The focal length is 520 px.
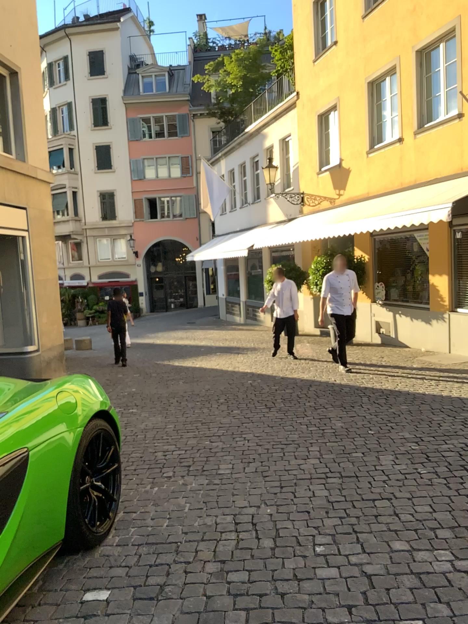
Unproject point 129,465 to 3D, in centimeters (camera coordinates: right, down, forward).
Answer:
(-83, 128, 415)

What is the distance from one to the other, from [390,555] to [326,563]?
12.1 inches

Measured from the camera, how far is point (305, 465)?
3863 millimetres

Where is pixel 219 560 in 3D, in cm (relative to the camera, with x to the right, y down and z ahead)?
(-7, 126, 257)

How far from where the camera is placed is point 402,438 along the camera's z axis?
422 centimetres

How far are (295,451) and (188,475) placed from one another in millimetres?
925

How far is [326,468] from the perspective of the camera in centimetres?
378

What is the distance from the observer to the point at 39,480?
2336 millimetres

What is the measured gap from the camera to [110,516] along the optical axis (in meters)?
3.02

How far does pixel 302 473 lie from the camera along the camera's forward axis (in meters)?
3.72

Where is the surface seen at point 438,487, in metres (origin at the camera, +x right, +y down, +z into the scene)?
(1.29, 1.14, 3.25)

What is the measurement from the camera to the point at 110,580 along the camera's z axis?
247cm

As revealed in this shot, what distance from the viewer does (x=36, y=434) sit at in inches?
92.4

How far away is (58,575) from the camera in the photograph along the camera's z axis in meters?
2.56

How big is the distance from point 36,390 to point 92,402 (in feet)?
0.95
